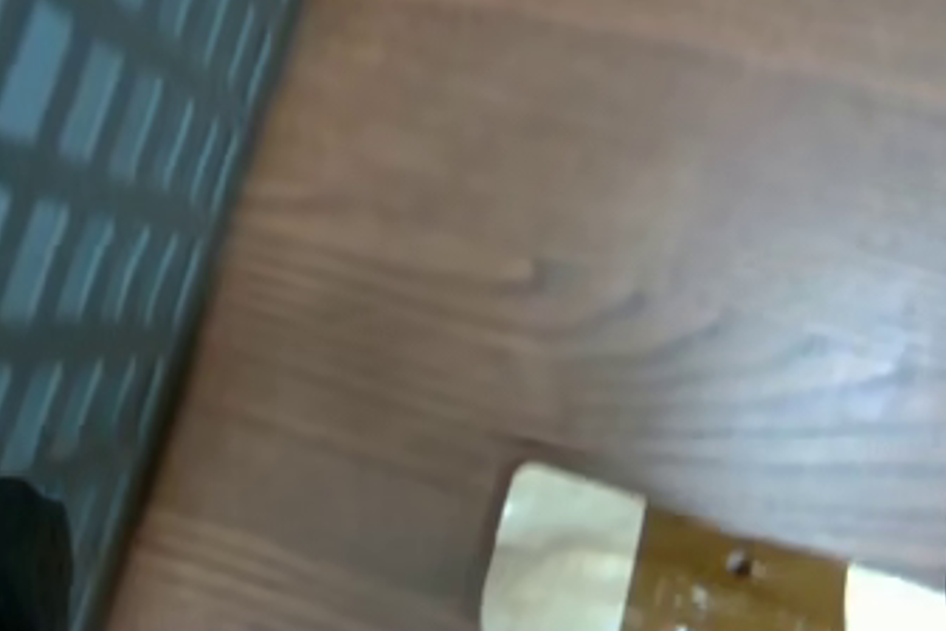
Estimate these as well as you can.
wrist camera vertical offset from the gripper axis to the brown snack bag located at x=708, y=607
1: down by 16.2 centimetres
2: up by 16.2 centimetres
1
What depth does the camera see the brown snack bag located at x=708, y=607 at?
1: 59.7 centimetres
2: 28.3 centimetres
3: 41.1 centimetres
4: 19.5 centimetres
2
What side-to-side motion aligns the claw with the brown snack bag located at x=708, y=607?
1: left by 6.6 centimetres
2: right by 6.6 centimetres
2
